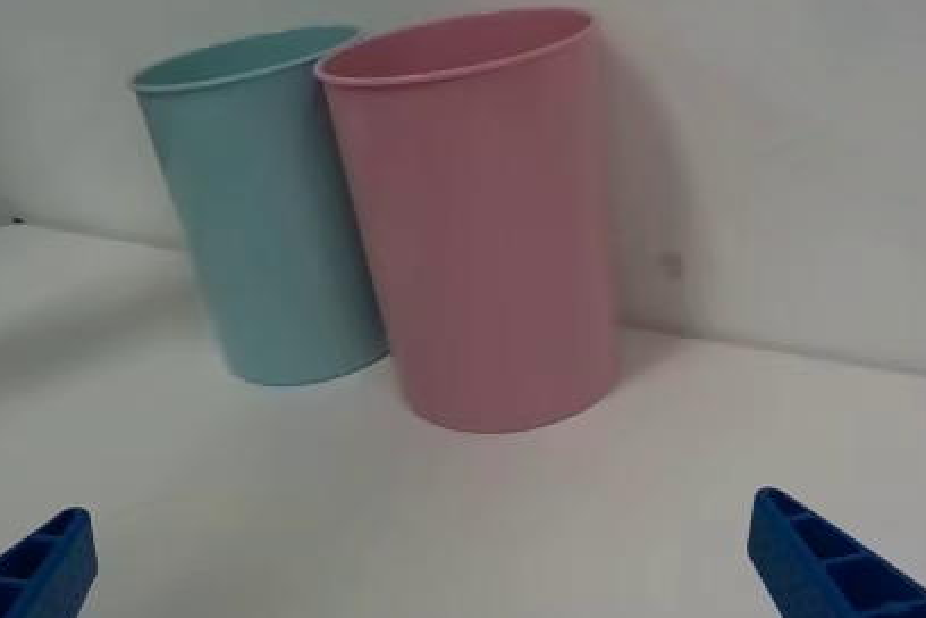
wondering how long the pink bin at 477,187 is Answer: Roughly 10.6 inches at its longest.
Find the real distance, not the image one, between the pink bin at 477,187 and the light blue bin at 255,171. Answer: Somewhere around 6.4 inches.
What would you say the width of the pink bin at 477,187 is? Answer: 5.7 inches or so.
